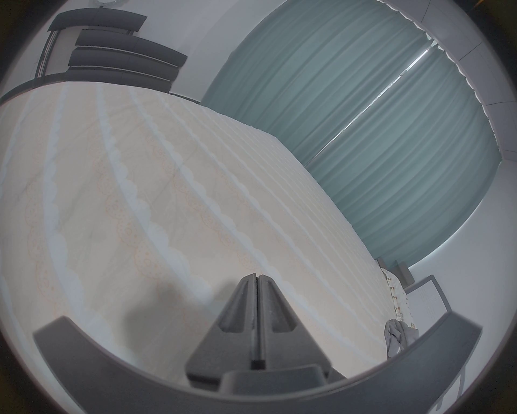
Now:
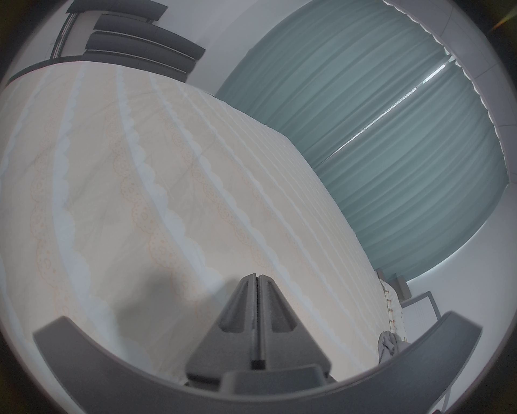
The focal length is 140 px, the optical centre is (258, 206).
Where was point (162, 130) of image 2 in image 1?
[143, 145]
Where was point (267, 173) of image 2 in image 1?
[253, 175]
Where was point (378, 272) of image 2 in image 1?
[378, 260]
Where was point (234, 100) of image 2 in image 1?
[220, 104]
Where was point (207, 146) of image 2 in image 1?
[189, 155]
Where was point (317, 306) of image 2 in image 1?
[313, 303]
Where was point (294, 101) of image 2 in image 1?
[279, 99]
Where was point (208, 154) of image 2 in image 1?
[190, 162]
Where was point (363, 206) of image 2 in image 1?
[358, 197]
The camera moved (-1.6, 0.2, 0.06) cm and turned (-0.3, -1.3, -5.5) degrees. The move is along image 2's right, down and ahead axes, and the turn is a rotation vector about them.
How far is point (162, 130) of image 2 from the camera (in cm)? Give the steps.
Same point in image 1: (143, 145)
Lens distortion: too large to triangulate
Depth ≈ 14.4 cm
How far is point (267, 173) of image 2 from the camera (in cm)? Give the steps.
Same point in image 1: (253, 175)
Lens distortion: small
With the camera's turn undone = (253, 175) rotated by (0.3, 1.3, 5.5) degrees = (259, 174)
Disparity in x = 259 - 267 = -8 px, too small to triangulate
Depth ≈ 29.1 cm
